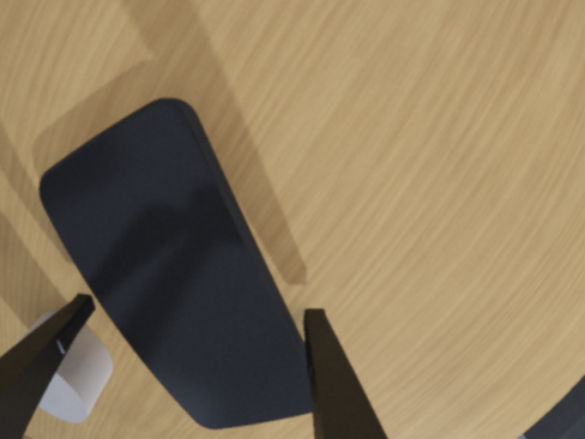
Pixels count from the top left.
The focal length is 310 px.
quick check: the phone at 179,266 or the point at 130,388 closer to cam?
phone at 179,266

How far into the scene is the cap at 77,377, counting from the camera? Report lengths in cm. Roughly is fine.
10

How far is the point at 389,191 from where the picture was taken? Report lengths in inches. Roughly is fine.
4

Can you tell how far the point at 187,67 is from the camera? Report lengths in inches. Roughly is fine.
3

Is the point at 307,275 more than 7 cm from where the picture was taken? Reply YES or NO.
YES

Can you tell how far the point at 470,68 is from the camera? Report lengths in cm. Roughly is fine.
9

